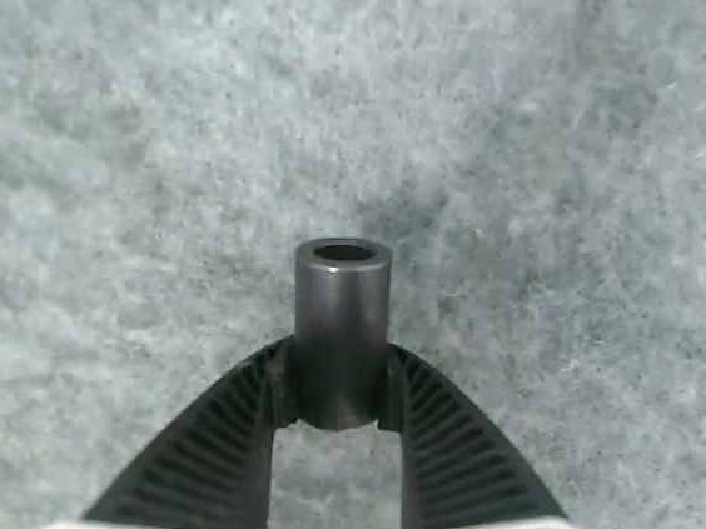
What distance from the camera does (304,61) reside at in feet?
0.427

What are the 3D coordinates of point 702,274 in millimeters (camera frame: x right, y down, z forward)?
(91, 3, 144)

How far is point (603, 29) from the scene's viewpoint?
135 millimetres

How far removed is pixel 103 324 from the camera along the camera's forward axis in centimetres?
13.2

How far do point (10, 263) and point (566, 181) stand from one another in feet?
0.427

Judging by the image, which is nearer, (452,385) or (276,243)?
(452,385)

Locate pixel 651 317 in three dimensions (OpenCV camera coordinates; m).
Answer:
(0.077, 0.014, 0.144)

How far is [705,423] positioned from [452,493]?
4.01 inches

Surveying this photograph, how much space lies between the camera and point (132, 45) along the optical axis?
0.415ft

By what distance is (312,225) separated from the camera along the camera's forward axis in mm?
134

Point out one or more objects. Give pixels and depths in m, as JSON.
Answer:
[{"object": "upright black sleeve", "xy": [342, 324], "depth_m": 0.110}]

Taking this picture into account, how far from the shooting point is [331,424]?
0.382 ft

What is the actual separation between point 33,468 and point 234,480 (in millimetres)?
73

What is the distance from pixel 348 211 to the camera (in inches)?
5.30

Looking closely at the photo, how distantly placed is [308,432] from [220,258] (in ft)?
0.154

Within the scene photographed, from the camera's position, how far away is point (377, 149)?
0.134 metres

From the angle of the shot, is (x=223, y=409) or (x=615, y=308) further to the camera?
(x=615, y=308)
